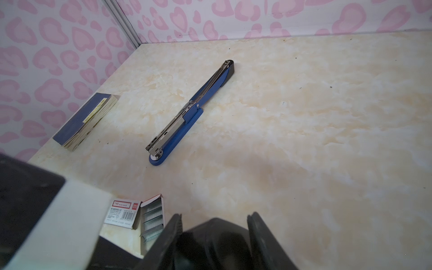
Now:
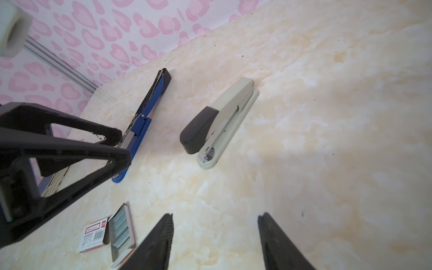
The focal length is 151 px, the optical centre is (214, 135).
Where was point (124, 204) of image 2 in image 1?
[161, 196]
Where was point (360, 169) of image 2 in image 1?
out of view
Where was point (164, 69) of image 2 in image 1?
[231, 62]
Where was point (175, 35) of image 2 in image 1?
[248, 24]
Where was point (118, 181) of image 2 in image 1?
[155, 164]
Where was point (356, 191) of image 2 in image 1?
out of view
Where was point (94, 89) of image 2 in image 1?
[138, 44]
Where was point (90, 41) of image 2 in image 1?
out of view
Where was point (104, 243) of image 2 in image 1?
[133, 228]
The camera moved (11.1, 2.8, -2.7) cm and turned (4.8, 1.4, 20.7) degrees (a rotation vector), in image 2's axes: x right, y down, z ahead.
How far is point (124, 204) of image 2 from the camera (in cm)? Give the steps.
In image 1: (161, 196)
Lens distortion: small
Corrected for the turn = (161, 196) rotated by (-4.8, -1.4, -20.7) degrees = (183, 228)
Parallax in x = 183 - 124 = 59 px
Pixels from centre = 183 - 214 = -31 px
Depth = (focal length × move right - pixels from centre × move ahead) / parallax = (151 × 11.1 - (-31) × (-2.7)) / 59 = (1676.1 - 83.7) / 59 = 1592.4 / 59 = 27.0 cm
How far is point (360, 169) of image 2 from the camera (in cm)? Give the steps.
In image 1: out of view, so can't triangulate
Depth ≈ 15.6 cm
